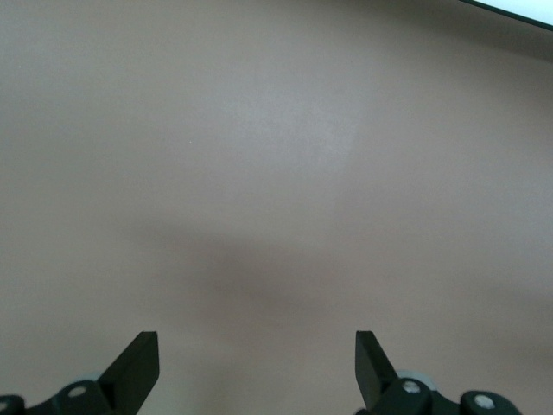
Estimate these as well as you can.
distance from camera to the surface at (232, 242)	59.5 cm
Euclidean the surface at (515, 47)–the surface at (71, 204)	81.9 cm
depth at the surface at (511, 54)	57.9 cm
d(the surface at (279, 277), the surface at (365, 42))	42.9 cm
